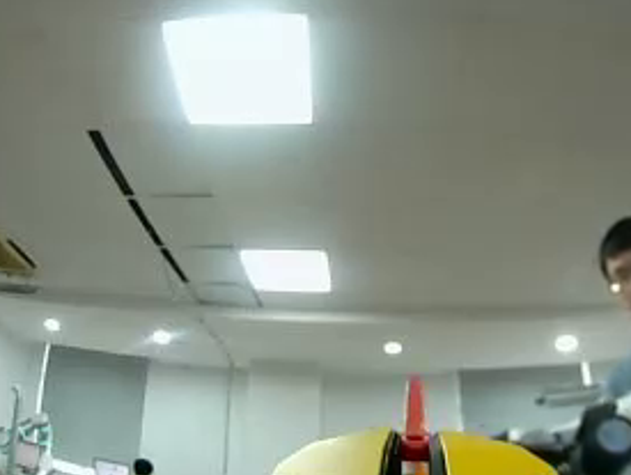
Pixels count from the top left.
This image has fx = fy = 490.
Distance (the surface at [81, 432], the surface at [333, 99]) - 5.40 m
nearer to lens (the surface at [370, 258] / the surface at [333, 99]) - the surface at [333, 99]
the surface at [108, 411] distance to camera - 5.41 m
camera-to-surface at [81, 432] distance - 5.30 m
